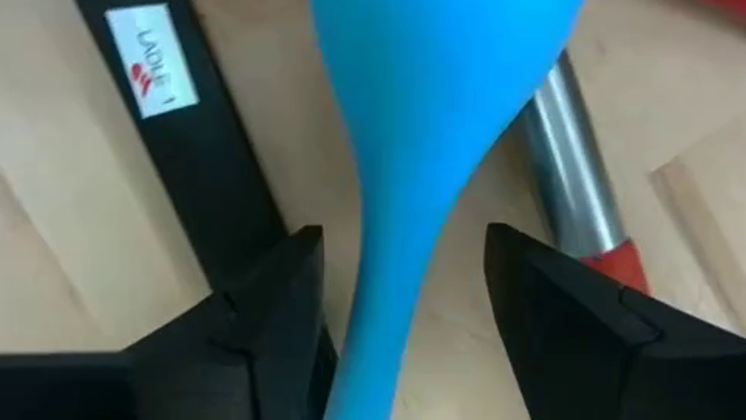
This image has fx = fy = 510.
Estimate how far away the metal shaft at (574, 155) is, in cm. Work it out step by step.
True span ≈ 1.3 cm
Edge pixels: (534, 168), (596, 148)
Span in the image = √((596 − 534)² + (168 − 148)²) = 65 px
Distance from the camera = focal length × true span / span in the image = 510 × 1.3 / 65 = 10.2 cm
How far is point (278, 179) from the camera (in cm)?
11.8
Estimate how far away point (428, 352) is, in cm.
12.0
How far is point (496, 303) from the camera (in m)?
0.100
